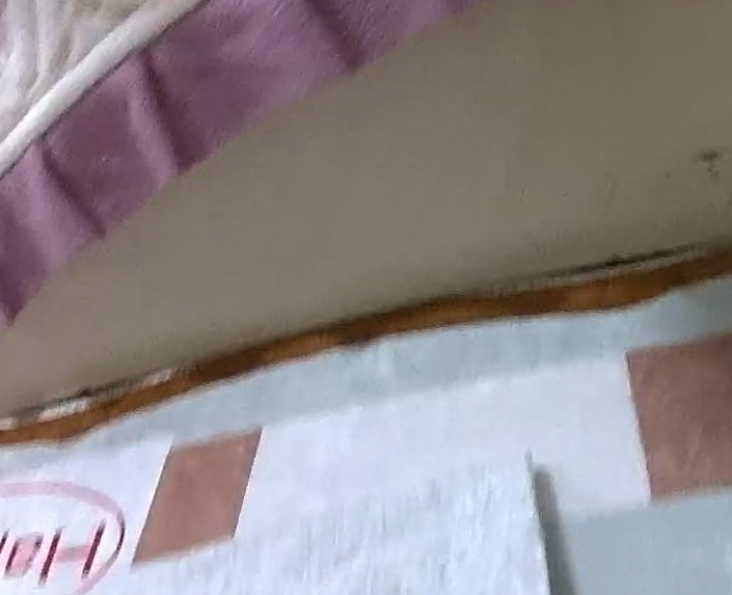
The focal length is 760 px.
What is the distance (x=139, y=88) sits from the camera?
261 millimetres

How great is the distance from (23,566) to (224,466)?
10.4 centimetres

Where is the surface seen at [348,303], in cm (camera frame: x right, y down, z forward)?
(-0.7, 0.3, 32.6)

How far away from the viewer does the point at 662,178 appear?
27.4 cm

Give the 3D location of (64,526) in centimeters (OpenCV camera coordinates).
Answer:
(-13.2, 9.1, 30.3)

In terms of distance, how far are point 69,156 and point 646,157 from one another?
217mm

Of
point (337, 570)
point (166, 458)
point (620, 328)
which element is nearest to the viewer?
point (337, 570)

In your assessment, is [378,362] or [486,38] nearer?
[486,38]

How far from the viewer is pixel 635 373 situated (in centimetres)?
24.6

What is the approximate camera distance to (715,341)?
24.5 centimetres

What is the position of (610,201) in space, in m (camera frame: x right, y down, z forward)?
(0.091, -0.038, 0.283)

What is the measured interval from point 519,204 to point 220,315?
0.448 ft

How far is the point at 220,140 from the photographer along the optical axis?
27.2 cm

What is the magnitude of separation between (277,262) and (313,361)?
44 millimetres

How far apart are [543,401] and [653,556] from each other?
7.5 centimetres

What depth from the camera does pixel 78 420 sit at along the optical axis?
364mm

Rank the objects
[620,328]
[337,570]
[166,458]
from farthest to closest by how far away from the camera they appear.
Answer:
[166,458]
[620,328]
[337,570]

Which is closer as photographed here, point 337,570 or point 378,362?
point 337,570

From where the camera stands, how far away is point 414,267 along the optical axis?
311mm

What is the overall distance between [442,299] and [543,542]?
5.35 inches

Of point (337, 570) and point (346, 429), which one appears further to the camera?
point (346, 429)

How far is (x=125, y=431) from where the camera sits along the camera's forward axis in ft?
1.114

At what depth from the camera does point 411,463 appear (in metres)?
0.252
